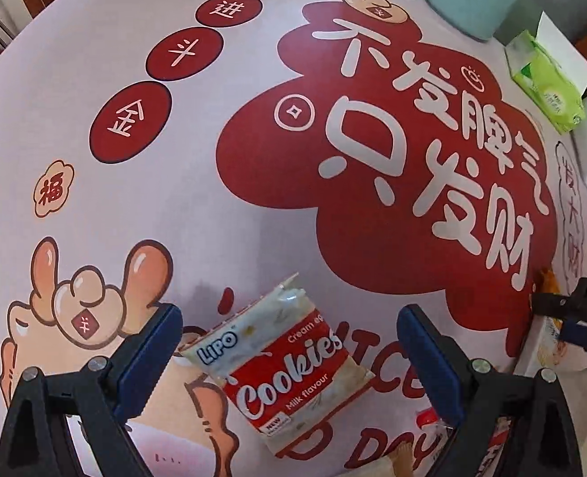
Checking: how far is the spot at (497, 356) from my camera right now?
Options: 9 cm | 15 cm | 25 cm
Answer: 15 cm
Order the spot at (357, 155) and the spot at (464, 28) by distance to the camera: which is closest?
Options: the spot at (357, 155) | the spot at (464, 28)
Answer: the spot at (357, 155)
From where the camera stands, is the spot at (220, 438) or the spot at (466, 337) closer?
Options: the spot at (466, 337) | the spot at (220, 438)
Answer: the spot at (220, 438)
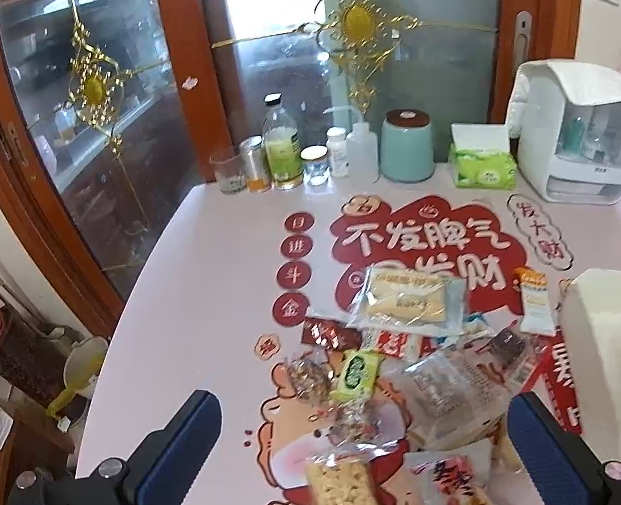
Checking: how far is the rice-cracker packet at (345, 497) from my camera right now?
Options: 16 cm | 27 cm
Answer: 27 cm
Order the spot at (270, 436) and the white appliance at (579, 143) by distance to the camera: which is closest?
Options: the white appliance at (579, 143) | the spot at (270, 436)
Answer: the spot at (270, 436)
From where the camera stands, is the spot at (122, 394) or the teal canister at (408, 146) closer?
Options: the spot at (122, 394) | the teal canister at (408, 146)
Answer: the spot at (122, 394)
